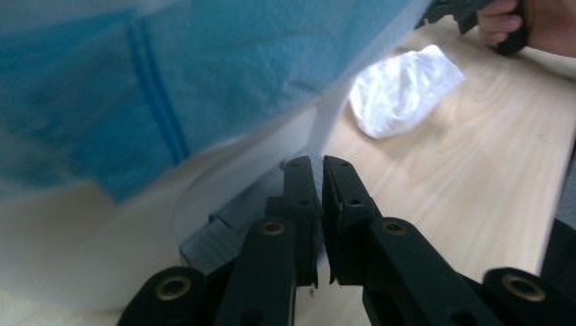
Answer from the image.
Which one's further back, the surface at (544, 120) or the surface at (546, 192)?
the surface at (544, 120)
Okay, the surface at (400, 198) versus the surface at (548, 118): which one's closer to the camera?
the surface at (400, 198)
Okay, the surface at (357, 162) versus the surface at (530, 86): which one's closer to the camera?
the surface at (357, 162)
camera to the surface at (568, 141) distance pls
223 mm
